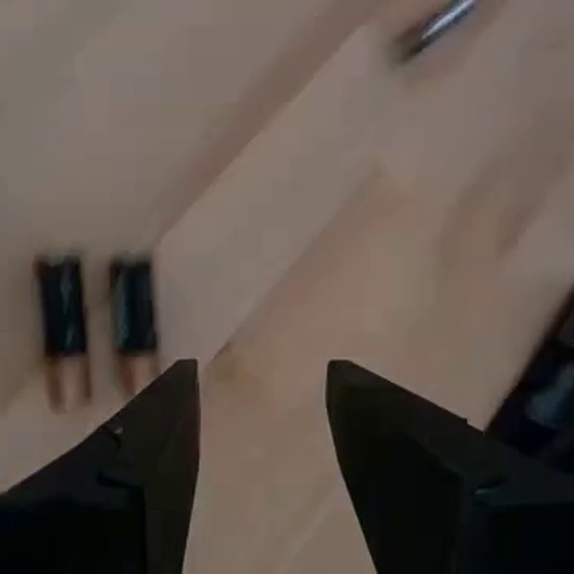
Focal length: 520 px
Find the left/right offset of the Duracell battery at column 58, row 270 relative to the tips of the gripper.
left by 5.9 cm
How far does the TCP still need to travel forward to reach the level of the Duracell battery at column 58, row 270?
approx. 5.5 cm
